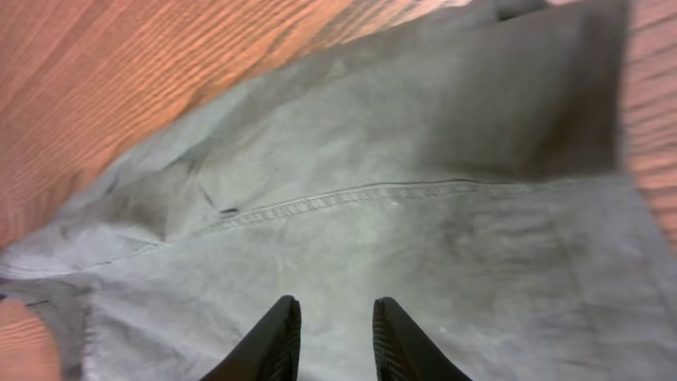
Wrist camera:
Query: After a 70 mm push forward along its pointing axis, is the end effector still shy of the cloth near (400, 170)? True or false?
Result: true
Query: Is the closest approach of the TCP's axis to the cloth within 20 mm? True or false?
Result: false
